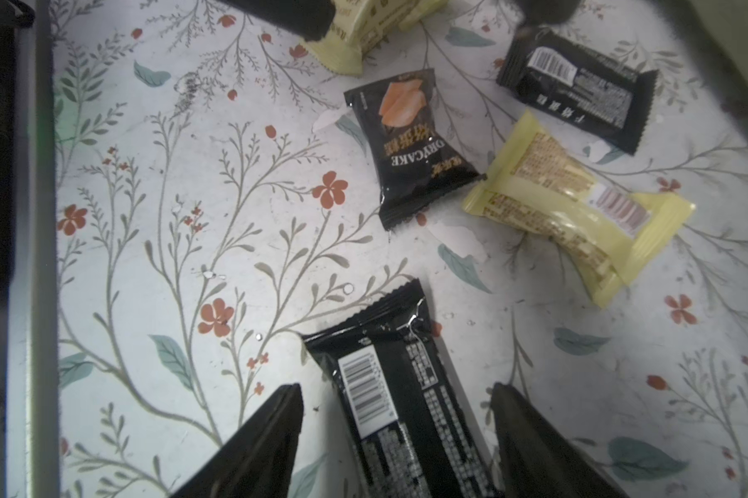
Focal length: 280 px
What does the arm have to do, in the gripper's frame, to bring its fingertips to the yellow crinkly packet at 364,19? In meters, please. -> Left by 0.020 metres, up by 0.124 metres, forward by 0.132 metres
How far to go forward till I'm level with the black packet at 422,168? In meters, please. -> 0.075 metres
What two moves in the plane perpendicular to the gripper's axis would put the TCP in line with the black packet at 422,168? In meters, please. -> Right by 0.012 metres, up by 0.058 metres
